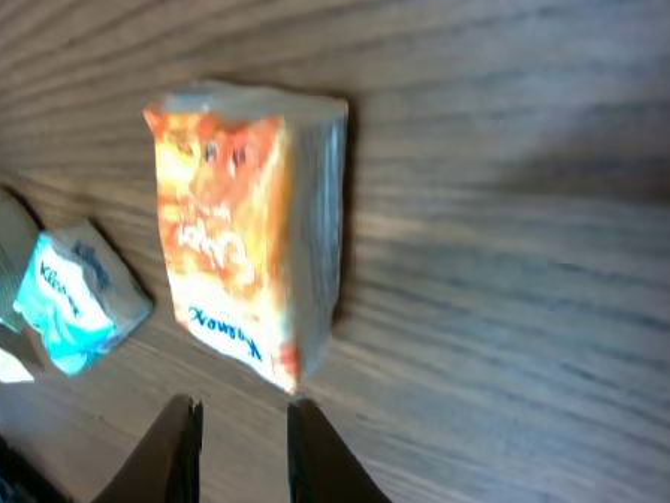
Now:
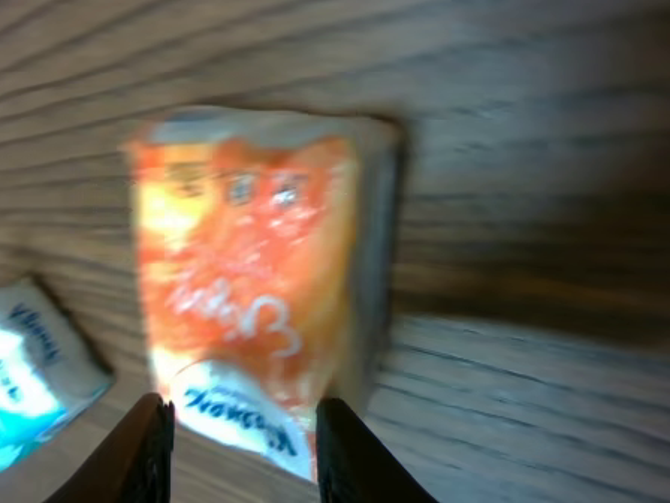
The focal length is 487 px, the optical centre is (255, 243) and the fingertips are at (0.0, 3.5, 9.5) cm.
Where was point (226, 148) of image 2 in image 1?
[204, 120]
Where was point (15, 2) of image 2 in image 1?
out of view
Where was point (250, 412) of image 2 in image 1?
[232, 326]
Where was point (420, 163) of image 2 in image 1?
[369, 132]
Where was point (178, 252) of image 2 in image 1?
[178, 198]
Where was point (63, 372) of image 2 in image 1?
[112, 296]
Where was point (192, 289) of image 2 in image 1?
[185, 227]
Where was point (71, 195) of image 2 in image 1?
[116, 152]
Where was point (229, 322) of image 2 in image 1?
[210, 254]
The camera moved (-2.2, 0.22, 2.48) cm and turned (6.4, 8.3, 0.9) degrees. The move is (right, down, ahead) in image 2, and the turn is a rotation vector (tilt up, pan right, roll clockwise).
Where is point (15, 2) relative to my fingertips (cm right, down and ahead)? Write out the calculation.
In image 1: out of view, so can't triangulate
Estimated depth ≈ 13.8 cm
Right of the camera = (x − centre x) × depth / focal length = (15 − 255) × 13.8 / 487 = -6.8 cm
Down from the camera = (y − centre y) × depth / focal length = (2 − 243) × 13.8 / 487 = -6.8 cm
From the fingertips = (right, down, depth) − fingertips = (-6.8, -6.8, 13.8) − (0.0, 3.5, 9.5) = (-6.8, -10.3, 4.3) cm
Would the fingertips close on that exact spot? no
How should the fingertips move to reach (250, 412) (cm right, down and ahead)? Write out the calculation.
In image 1: (232, 326)
Lens distortion: small
With the camera's turn undone = (232, 326) rotated by (-6.4, -8.3, -0.9) degrees = (160, 386)
Parallax in x = 160 − 250 = -90 px
Pixels from centre = 160 − 255 = -95 px
Depth = (focal length × move right − pixels from centre × move ahead) / parallax = (487 × (-2.2) − (-95) × 2.48) / (-90) = (-1071.4 − (-235.6)) / (-90) = -835.8 / (-90) = 9.3 cm
Right of the camera = (x − centre x) × depth / focal length = (250 − 255) × 9.3 / 487 = -0.1 cm
Down from the camera = (y − centre y) × depth / focal length = (412 − 243) × 9.3 / 487 = 3.2 cm
From the fingertips = (right, down, depth) − fingertips = (-0.1, 3.2, 9.3) − (0.0, 3.5, 9.5) = (-0.1, -0.3, -0.2) cm
Would the fingertips close on that exact spot? yes
